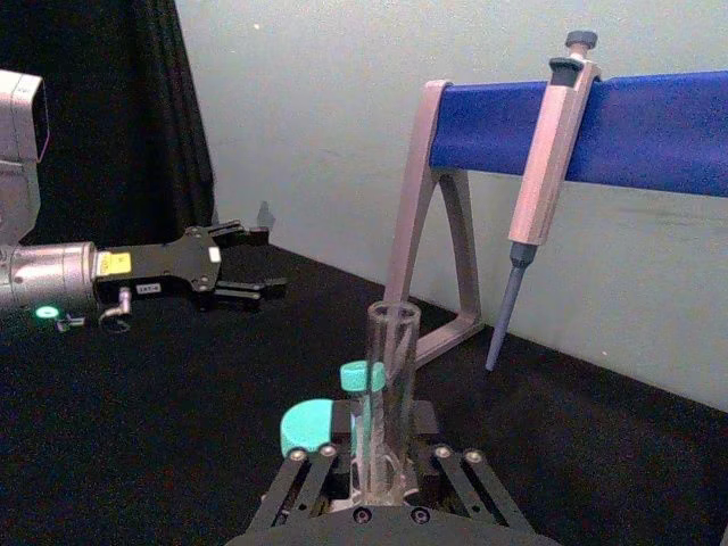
- distance camera the point at (125,460)
Tell me briefly.
- Around 346 millimetres.
- Which object, the point at (225,472) or the point at (166,40), has more distance to the camera? Tell me briefly.
- The point at (166,40), it's more distant.
- Tell me if the point at (687,138) is nearer to the camera than 100 millimetres.
- No.
